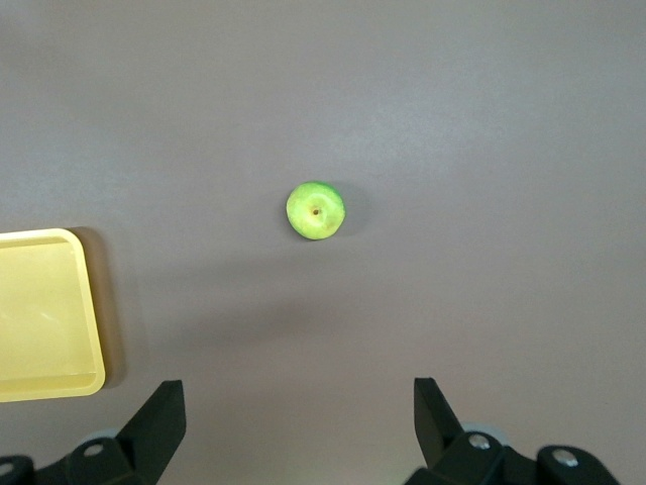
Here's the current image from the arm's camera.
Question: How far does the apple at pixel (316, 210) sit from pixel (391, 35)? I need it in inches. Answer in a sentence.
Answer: The Euclidean distance from pixel (391, 35) to the apple at pixel (316, 210) measures 10.4 inches.

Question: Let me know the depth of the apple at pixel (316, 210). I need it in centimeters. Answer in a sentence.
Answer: Along the camera's viewing axis, the apple at pixel (316, 210) is 52.8 centimeters out.

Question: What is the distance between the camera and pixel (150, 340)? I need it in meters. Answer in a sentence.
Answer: In camera coordinates, pixel (150, 340) has a depth of 0.622 meters.

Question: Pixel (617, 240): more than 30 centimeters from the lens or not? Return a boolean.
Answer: True

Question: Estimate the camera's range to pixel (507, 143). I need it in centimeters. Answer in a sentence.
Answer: The estimated depth of pixel (507, 143) from the camera is 55.3 centimeters.

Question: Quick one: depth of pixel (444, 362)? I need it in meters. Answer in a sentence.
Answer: From the lens, pixel (444, 362) is about 0.606 meters away.

